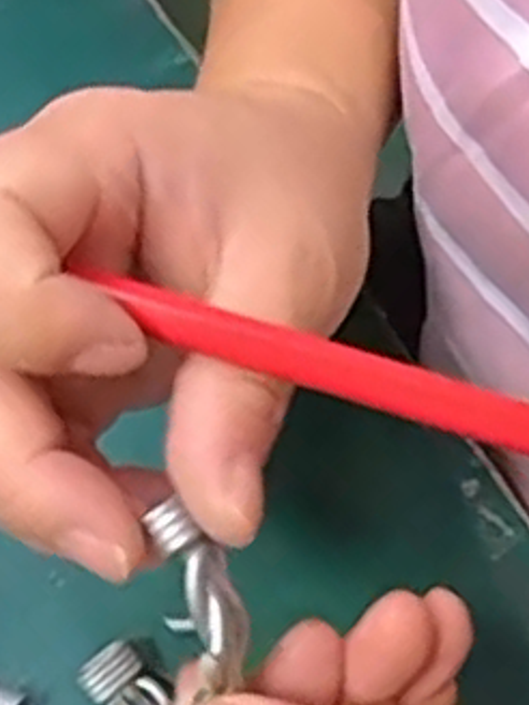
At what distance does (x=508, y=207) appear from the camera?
0.811 feet

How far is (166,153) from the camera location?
219 millimetres

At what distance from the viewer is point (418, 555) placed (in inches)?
12.45

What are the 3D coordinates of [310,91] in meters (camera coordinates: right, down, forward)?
(0.010, -0.057, 0.269)

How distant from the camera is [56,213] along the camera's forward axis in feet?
0.662

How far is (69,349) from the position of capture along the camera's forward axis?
0.198 metres

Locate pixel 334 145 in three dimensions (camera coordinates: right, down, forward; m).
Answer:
(0.015, -0.044, 0.259)

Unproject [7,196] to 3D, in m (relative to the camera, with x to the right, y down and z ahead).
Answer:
(-0.041, -0.025, 0.195)

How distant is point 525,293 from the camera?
25.7 centimetres

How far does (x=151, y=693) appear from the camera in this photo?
0.967 ft

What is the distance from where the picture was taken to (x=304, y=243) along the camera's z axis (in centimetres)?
23.0

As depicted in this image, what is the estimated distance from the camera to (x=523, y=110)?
230 mm
